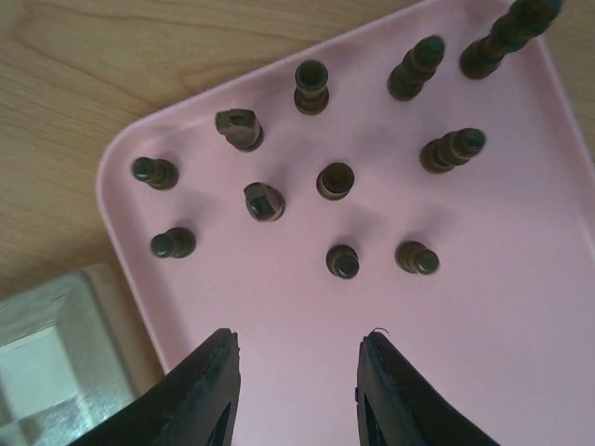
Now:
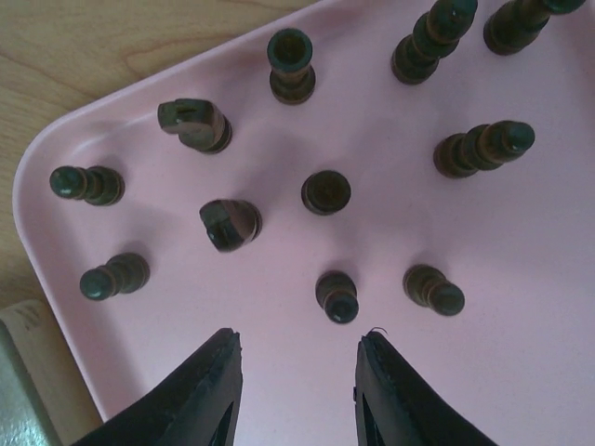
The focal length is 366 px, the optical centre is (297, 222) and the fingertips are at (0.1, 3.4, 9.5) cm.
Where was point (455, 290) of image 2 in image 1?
[432, 255]
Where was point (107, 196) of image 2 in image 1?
[166, 182]
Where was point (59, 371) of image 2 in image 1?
[125, 318]
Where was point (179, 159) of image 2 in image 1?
[222, 155]
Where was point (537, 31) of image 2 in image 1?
[498, 62]
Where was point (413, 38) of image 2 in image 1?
[402, 67]
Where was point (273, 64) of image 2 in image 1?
[299, 85]
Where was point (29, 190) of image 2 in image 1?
[109, 175]
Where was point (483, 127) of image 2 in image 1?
[453, 133]
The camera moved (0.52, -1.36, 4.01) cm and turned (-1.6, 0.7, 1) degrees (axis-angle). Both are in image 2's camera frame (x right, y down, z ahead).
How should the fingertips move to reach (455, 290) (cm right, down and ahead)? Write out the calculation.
Match in image 1: (432, 255)
Lens distortion: small
Corrected for the turn = (432, 255) rotated by (1.6, -0.7, -1) degrees = (427, 242)
Parallax in y = 242 - 290 = -48 px
Pixels from centre = 242 - 222 = 20 px
Depth = (focal length * move down - pixels from centre * move ahead) / parallax = (366 * (-1.36) - 20 * 4.01) / (-48) = (-497.76 - 80.2) / (-48) = -577.96 / (-48) = 12.0 cm
Right of the camera = (x - centre x) * depth / focal length = (455 - 297) * 12.0 / 366 = 5.2 cm
Down from the camera = (y - centre y) * depth / focal length = (290 - 222) * 12.0 / 366 = 2.2 cm
Offset = (right, down, depth) - fingertips = (5.2, 2.2, 12.0) - (0.1, 3.4, 9.5) = (5.1, -1.2, 2.5) cm
Between the fingers? no
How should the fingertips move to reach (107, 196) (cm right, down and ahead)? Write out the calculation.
Match in image 1: (166, 182)
Lens distortion: small
Corrected for the turn = (166, 182) rotated by (1.6, -0.7, -1) degrees = (160, 174)
Parallax in x = 160 - 107 = 53 px
Pixels from centre = 160 - 297 = -137 px
Depth = (focal length * move right - pixels from centre * move ahead) / parallax = (366 * 0.52 - (-137) * 4.01) / 53 = (190.32 - (-549.37)) / 53 = 739.69 / 53 = 14.0 cm
Right of the camera = (x - centre x) * depth / focal length = (107 - 297) * 14.0 / 366 = -7.3 cm
Down from the camera = (y - centre y) * depth / focal length = (196 - 222) * 14.0 / 366 = -1.0 cm
Offset = (right, down, depth) - fingertips = (-7.3, -1.0, 14.0) - (0.1, 3.4, 9.5) = (-7.4, -4.4, 4.5) cm
Between the fingers? no
